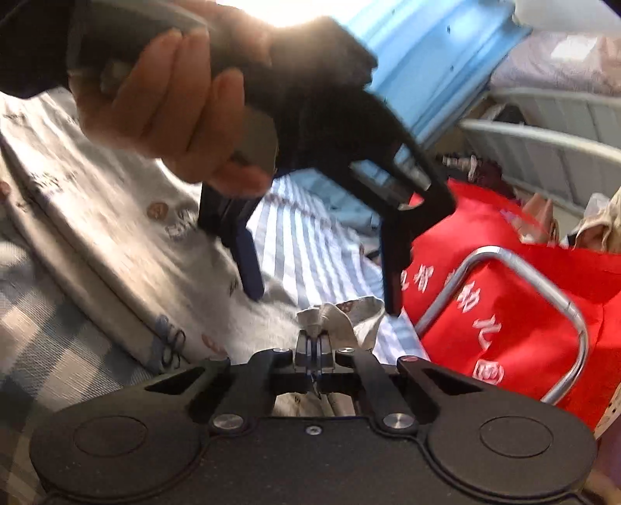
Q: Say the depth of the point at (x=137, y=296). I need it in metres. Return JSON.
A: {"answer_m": 0.110}
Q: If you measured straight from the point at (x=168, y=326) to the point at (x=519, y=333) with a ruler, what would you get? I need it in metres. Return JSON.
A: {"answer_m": 0.400}
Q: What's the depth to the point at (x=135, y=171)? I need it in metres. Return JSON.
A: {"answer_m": 0.168}
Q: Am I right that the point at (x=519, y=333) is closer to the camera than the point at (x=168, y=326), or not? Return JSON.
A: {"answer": false}
